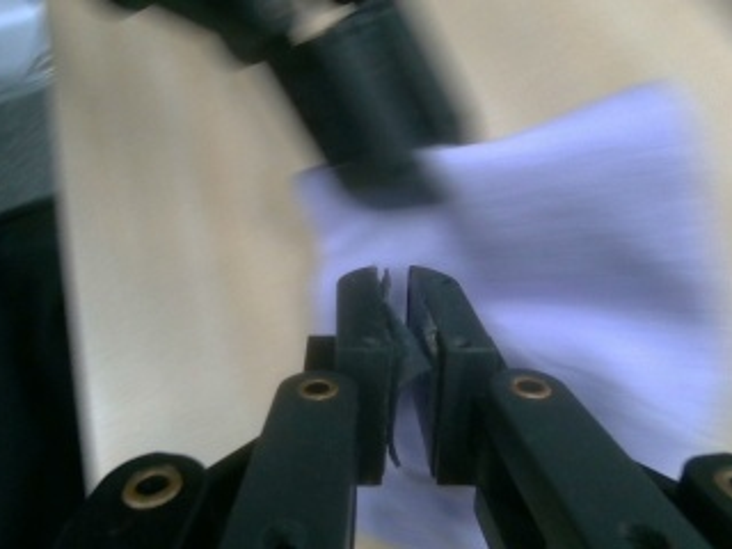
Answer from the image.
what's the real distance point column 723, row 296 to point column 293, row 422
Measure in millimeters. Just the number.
129
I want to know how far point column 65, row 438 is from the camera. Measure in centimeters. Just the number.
19.7
